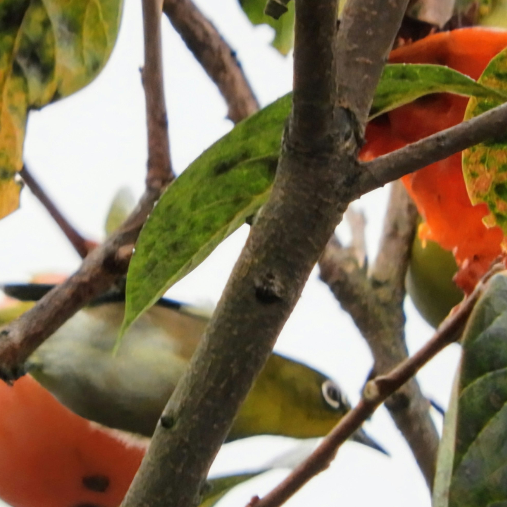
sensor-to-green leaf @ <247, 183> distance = 12in
